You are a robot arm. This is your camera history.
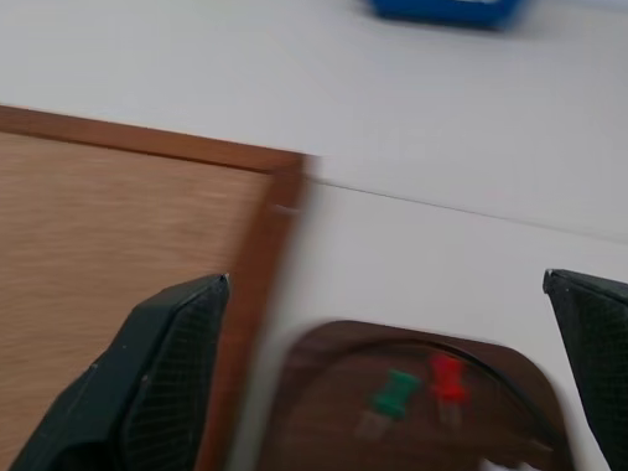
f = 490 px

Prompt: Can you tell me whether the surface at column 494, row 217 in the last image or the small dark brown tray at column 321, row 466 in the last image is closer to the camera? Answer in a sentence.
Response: The small dark brown tray at column 321, row 466 in the last image is closer.

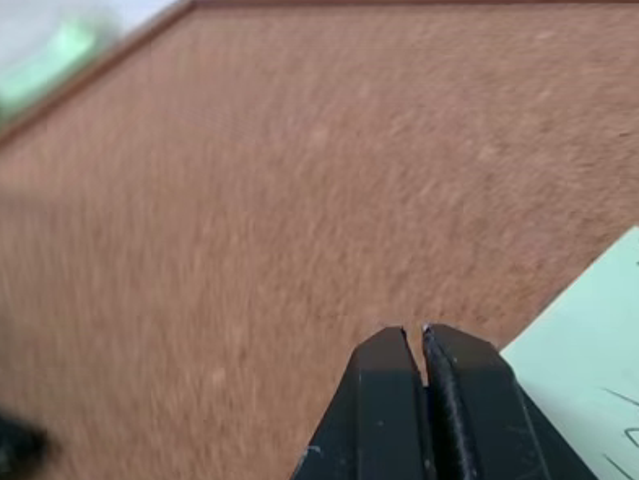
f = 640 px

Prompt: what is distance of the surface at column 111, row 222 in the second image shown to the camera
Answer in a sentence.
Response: The surface at column 111, row 222 in the second image shown sits about 19 cm away.

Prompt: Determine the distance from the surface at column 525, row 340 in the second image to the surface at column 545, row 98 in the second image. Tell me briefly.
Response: Around 8 cm, point to point.

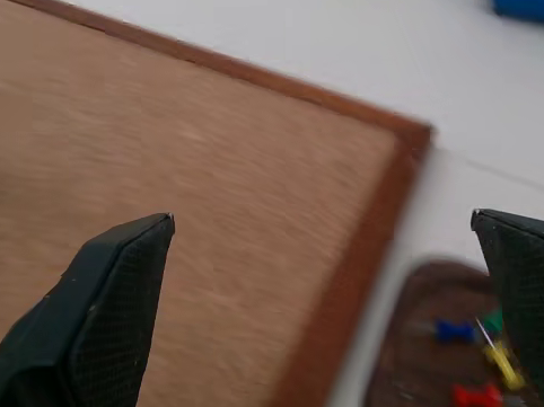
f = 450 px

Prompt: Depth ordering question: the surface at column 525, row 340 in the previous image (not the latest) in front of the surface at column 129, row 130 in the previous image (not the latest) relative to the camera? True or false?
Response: True

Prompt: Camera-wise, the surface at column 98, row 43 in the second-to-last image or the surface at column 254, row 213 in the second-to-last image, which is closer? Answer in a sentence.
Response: The surface at column 254, row 213 in the second-to-last image is nearer the lens.

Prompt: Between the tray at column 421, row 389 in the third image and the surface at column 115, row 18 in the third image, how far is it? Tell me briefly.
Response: About 29 cm apart.

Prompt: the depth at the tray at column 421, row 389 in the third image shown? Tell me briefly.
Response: Estimated at 15 cm.

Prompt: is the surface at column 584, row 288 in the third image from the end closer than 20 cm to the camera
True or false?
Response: True

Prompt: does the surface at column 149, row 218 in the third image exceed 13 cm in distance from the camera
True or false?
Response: False

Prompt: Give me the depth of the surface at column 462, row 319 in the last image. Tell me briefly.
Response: 17 cm.

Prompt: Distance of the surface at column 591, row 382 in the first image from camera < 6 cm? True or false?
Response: False

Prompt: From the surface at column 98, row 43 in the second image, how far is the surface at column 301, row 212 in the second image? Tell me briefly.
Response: Close to 23 cm.

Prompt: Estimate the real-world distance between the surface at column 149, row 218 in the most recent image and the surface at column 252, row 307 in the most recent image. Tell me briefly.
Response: About 8 cm.

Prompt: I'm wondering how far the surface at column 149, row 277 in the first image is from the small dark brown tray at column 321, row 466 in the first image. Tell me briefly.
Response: Around 8 cm, point to point.

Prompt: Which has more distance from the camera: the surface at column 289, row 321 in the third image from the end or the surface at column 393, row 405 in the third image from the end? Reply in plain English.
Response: the surface at column 289, row 321 in the third image from the end

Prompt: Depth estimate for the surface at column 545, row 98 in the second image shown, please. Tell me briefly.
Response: Estimated at 17 cm.

